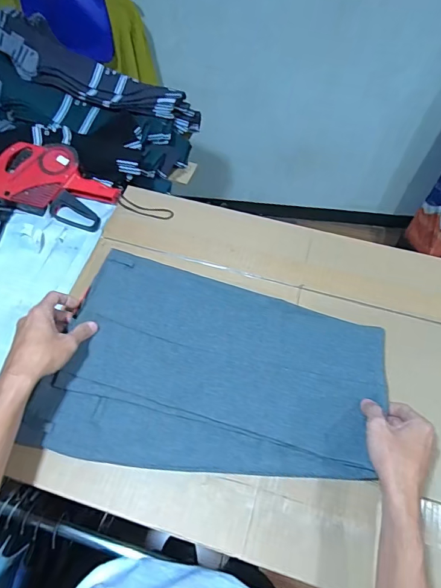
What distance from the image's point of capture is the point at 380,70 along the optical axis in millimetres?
1589

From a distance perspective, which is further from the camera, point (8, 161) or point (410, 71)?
point (410, 71)

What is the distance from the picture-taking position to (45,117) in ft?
3.273

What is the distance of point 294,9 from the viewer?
1470 millimetres

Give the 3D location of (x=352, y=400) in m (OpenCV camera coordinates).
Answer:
(0.181, 0.146, 0.570)

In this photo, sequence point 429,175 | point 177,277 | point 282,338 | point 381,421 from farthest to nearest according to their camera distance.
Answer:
point 429,175
point 177,277
point 282,338
point 381,421

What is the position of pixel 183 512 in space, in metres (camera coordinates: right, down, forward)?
(-0.046, 0.274, 0.534)

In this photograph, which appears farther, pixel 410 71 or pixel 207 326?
pixel 410 71

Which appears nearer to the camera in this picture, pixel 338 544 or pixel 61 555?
pixel 338 544

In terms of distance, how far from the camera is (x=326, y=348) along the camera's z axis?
1.988 ft

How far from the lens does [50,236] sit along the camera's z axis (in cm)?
74.0

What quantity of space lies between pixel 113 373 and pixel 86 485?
144 millimetres

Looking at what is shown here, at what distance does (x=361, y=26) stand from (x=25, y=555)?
6.035ft

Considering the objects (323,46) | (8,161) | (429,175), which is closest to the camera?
(8,161)

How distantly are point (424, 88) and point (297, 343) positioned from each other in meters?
1.505

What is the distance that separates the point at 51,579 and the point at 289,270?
66.1 centimetres

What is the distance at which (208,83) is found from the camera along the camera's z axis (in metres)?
1.720

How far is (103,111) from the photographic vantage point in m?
0.993

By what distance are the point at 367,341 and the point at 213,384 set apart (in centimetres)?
23.7

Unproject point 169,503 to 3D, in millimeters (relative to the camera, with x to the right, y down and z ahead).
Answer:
(-64, 265, 539)

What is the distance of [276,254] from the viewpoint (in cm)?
71.2

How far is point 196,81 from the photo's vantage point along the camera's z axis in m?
1.716

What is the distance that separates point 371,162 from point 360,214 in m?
0.328
